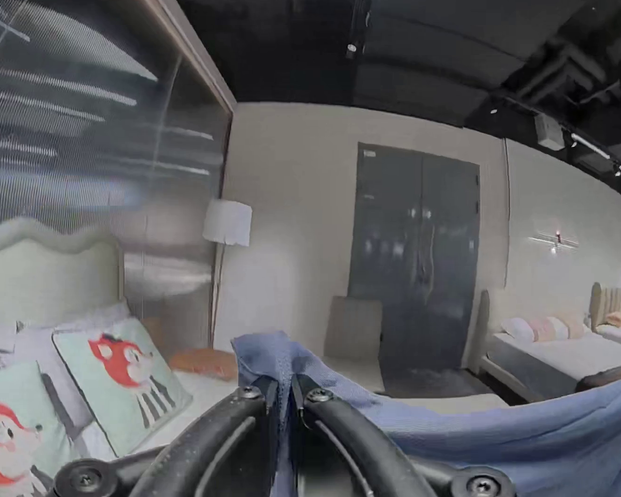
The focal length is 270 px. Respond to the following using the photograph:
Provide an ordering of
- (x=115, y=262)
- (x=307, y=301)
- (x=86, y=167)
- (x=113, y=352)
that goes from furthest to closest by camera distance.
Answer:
(x=307, y=301) → (x=115, y=262) → (x=86, y=167) → (x=113, y=352)

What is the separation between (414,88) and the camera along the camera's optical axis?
7.222ft

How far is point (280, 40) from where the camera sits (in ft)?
7.42

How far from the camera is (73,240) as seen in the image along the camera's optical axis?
2.659 ft

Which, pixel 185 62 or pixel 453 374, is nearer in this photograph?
pixel 185 62

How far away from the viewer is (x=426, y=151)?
266.8 centimetres

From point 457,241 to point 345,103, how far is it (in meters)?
1.92

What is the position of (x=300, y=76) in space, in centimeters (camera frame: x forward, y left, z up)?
(267.0, 8.4, 197.1)

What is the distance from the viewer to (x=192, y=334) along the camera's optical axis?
2124 millimetres

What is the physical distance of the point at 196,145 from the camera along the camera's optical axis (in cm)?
203.1

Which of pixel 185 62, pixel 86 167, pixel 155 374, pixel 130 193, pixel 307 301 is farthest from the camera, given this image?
pixel 307 301

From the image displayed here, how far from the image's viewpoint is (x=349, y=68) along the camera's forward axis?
2515 mm

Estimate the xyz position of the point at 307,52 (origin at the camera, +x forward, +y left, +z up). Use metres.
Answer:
(2.374, -0.005, 2.085)

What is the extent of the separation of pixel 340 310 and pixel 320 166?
5.028 feet

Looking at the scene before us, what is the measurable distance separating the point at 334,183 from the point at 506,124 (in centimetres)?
252.6

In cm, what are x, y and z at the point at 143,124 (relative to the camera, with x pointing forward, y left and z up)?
(128.3, 97.3, 75.7)

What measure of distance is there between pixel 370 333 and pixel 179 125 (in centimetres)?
203.9

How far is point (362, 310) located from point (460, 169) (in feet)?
6.79

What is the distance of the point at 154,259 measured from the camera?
1560mm

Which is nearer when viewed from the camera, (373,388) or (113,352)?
(113,352)

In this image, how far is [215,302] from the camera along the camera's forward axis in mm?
2529

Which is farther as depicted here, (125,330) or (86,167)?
(86,167)

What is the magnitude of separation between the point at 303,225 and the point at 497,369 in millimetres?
2454
